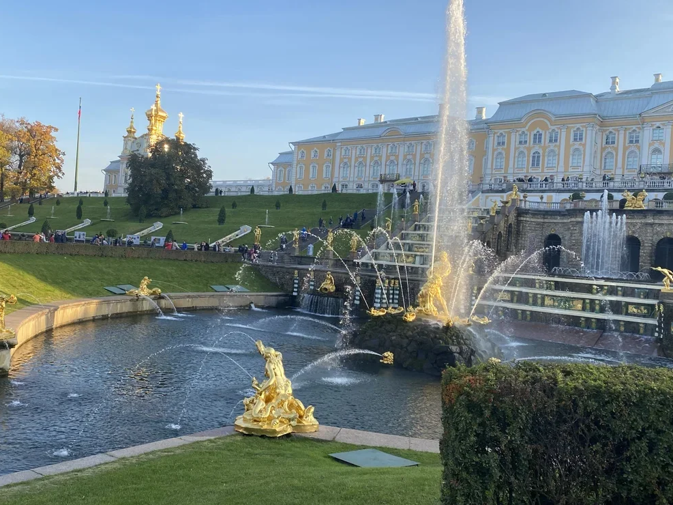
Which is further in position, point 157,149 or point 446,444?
point 157,149

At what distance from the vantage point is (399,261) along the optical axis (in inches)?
1409

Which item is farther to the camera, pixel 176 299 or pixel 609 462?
pixel 176 299

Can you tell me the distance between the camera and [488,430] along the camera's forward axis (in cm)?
545

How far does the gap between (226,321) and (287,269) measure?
10.7 m

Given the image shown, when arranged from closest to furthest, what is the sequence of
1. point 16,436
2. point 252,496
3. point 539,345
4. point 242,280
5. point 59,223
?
1. point 252,496
2. point 16,436
3. point 539,345
4. point 242,280
5. point 59,223

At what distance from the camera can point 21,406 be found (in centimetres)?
1261

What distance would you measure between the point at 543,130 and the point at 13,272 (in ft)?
173

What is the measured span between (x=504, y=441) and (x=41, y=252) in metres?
29.5

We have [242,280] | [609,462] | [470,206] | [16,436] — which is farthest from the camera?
[470,206]

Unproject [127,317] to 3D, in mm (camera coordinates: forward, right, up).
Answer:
(26298, -8914, -2782)

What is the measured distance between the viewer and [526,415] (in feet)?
17.8

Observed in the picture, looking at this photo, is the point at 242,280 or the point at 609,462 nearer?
the point at 609,462

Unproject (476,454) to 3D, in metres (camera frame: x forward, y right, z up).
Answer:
(5.47, 1.21, -1.75)

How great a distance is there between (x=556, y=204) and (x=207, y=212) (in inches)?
1330

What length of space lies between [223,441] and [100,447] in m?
2.39

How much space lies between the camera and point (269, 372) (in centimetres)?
1041

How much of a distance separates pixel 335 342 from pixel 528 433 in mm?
17536

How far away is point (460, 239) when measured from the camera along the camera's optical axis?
114ft

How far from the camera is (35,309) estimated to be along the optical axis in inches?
811

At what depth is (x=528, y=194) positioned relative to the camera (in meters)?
46.9

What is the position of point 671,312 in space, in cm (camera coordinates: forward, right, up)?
(2205, 1163, -207)

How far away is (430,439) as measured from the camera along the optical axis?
11.8m
